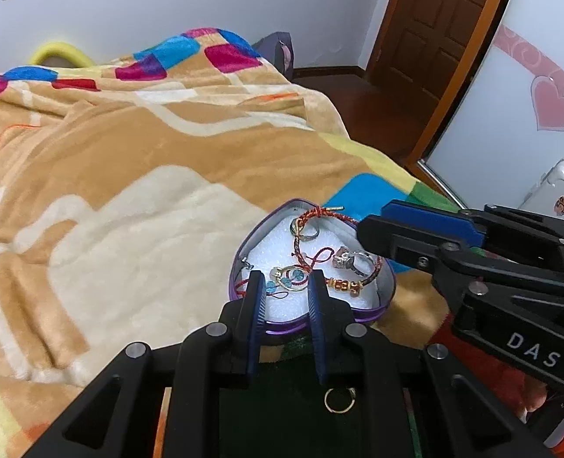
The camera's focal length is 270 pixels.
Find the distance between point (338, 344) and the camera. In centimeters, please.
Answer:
Around 7.7 centimeters.
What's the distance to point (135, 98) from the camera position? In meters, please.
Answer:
0.389 meters or so.
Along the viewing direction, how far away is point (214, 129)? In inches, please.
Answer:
Looks like 10.2 inches.
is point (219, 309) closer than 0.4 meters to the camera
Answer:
Yes.
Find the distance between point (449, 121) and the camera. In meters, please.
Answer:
Somewhere near 0.918 meters.
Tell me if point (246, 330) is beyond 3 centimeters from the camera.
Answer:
Yes.
